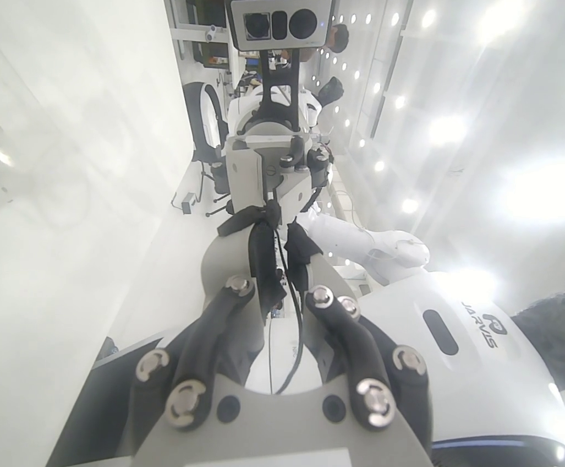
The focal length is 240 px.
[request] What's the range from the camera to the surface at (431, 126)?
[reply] It's roughly 440.3 cm from the lens.
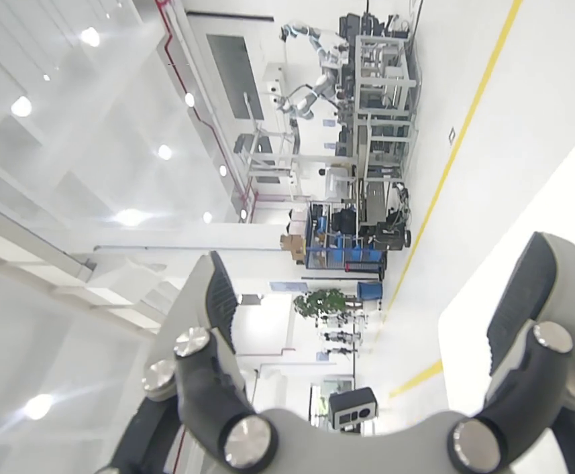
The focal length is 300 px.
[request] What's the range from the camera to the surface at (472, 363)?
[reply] It's roughly 53.3 cm from the lens.
